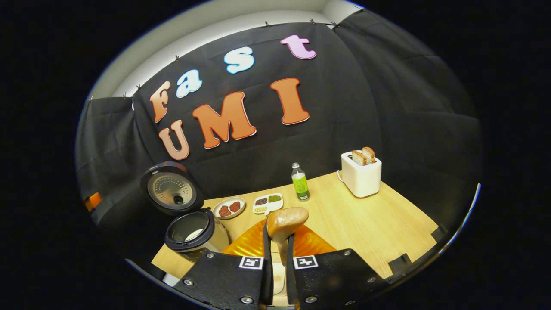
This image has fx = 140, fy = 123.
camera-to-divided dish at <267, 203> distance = 66.3 cm.
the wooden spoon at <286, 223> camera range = 9.5 cm.
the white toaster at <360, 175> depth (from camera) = 43.5 cm.
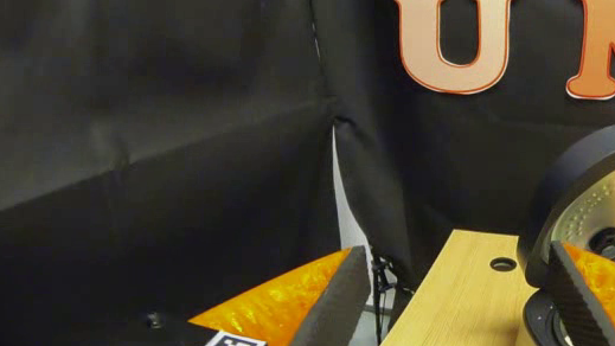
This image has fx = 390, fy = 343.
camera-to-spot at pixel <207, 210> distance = 73.2 cm.
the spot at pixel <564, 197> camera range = 28.1 cm.
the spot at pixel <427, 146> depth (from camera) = 96.7 cm.
